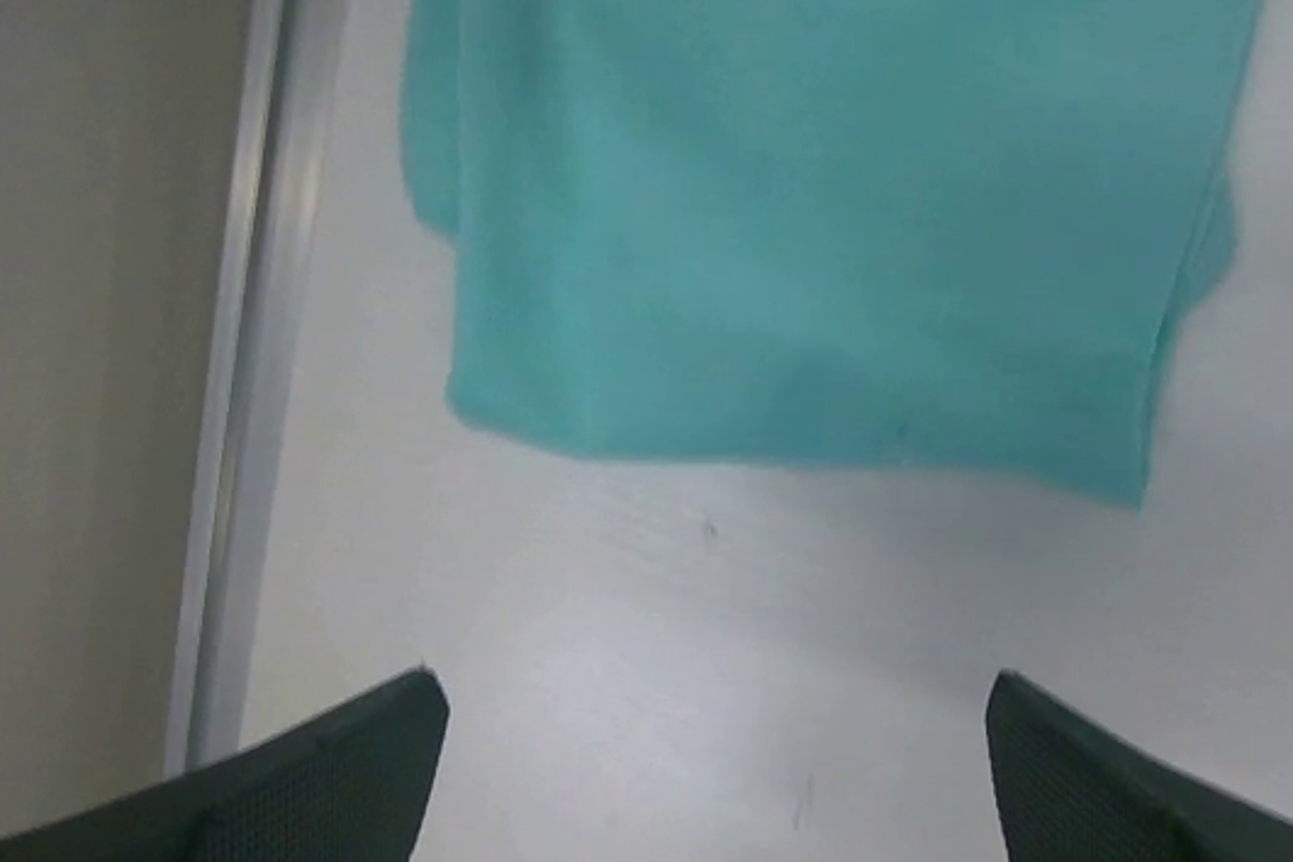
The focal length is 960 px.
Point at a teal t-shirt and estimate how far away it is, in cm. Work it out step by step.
Location: (821, 225)
Edges: (454, 244), (1230, 244)
Size in pixels = 1230 − 454 = 776 px
True size ≈ 22.1 cm
Depth = focal length × true size / size in pixels = 960 × 22.1 / 776 = 27.3 cm
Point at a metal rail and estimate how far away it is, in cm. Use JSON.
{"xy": [234, 351], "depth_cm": 33.7}
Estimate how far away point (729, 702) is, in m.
0.332
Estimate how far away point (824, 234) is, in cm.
25.9
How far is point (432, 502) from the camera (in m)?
0.331
